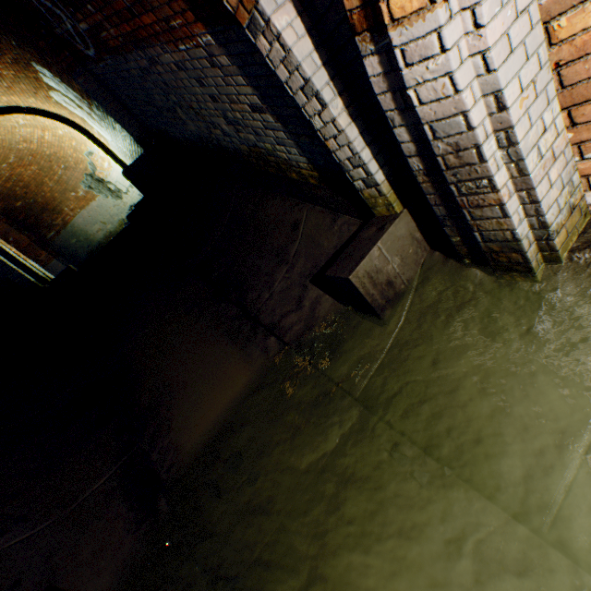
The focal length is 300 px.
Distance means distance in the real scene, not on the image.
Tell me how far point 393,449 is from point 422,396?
409 mm

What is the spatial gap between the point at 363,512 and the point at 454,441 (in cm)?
74

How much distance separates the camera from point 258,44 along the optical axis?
6.17 feet

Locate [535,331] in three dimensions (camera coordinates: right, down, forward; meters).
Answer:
(1.34, 0.20, 1.65)

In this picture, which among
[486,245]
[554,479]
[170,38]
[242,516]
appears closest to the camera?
[554,479]

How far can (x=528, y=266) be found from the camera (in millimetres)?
1658

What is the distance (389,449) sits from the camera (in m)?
2.02

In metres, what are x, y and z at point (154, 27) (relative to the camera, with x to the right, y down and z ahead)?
(-1.35, -2.57, 2.83)

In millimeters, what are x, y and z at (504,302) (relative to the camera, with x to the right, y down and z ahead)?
(1302, 43, 1839)

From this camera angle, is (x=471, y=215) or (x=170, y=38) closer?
(x=471, y=215)

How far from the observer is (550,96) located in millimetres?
1352

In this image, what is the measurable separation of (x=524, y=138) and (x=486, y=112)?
0.22 meters

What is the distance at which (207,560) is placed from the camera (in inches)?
87.4

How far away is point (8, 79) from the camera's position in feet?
23.6

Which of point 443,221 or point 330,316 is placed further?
point 330,316

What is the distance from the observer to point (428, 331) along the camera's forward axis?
7.28ft

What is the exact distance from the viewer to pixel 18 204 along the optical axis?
468 inches

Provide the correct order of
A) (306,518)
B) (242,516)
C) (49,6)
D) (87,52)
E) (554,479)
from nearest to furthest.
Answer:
(554,479), (306,518), (242,516), (49,6), (87,52)

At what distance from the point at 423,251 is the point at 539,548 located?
183 centimetres

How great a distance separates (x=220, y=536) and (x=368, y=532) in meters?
1.22

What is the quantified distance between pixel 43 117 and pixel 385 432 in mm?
12177

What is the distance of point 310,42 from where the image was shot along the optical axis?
70.3 inches
